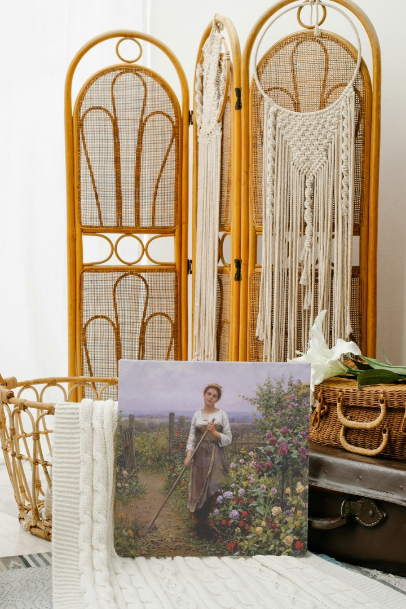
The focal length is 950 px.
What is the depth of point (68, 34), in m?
3.315
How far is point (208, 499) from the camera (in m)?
2.005
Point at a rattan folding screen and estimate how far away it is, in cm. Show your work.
Position in the image: (126, 211)
Edges: (116, 374), (128, 30)
Size in pixels = sqrt((128 - 116)^2 + (374 - 30)^2) = 344 px
Real size: about 103.0 cm
Depth = focal length * real size / size in pixels = 950 * 103.0 / 344 = 284.4 cm
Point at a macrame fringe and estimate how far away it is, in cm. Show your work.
Position in the image: (207, 196)
Edges: (203, 359), (215, 25)
Size in pixels = sqrt((215 - 203)^2 + (359 - 25)^2) = 334 px
Real size: about 96.9 cm
Depth = focal length * real size / size in pixels = 950 * 96.9 / 334 = 275.6 cm
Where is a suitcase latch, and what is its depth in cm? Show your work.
Position in the image: (362, 511)
Edges: (341, 506), (385, 517)
Size in pixels = sqrt((385 - 341)^2 + (517 - 506)^2) = 45 px
Real size: about 9.7 cm
Depth = focal length * real size / size in pixels = 950 * 9.7 / 45 = 204.8 cm
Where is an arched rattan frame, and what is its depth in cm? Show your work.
Position in the image: (121, 227)
Edges: (116, 368), (126, 30)
Size in pixels = sqrt((126 - 116)^2 + (368 - 30)^2) = 338 px
Real size: about 101.8 cm
Depth = focal length * real size / size in pixels = 950 * 101.8 / 338 = 286.1 cm
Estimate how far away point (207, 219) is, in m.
2.760
